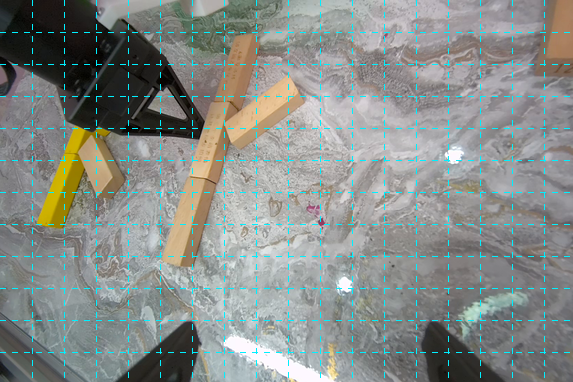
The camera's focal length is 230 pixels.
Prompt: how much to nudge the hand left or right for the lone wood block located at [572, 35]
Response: My estimate is 158mm to the right.

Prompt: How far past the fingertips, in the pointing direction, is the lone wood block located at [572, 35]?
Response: 106mm along the approach axis.

